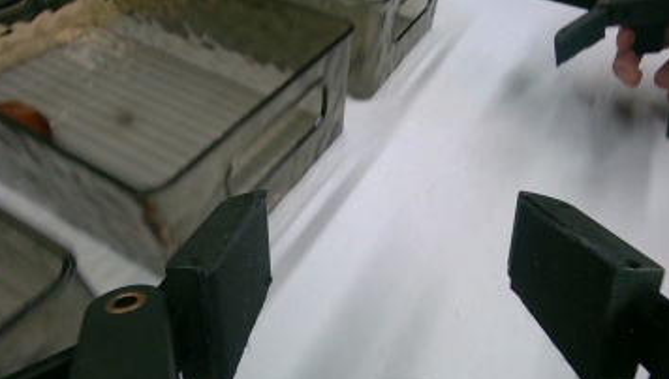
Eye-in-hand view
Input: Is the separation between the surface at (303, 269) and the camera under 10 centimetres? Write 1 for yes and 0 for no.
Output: 0
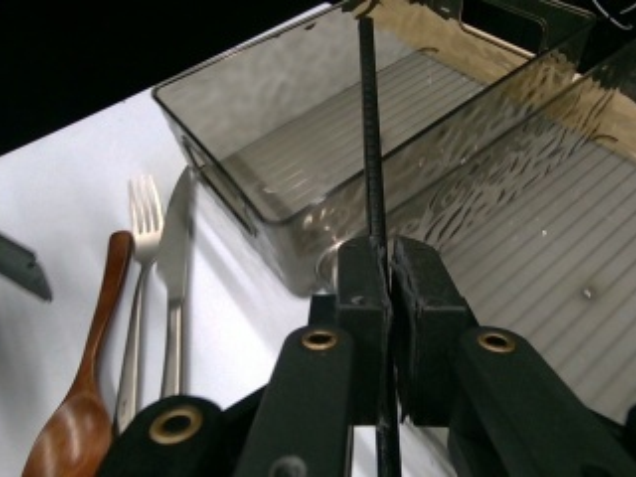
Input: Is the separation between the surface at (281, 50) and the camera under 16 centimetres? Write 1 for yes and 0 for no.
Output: 0
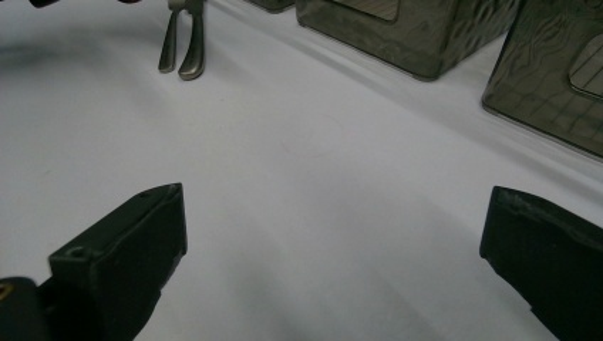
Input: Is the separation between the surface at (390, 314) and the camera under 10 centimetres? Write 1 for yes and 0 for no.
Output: 0
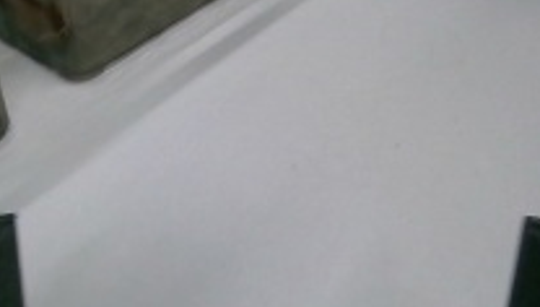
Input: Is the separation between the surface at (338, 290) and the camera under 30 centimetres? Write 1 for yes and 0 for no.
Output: 1
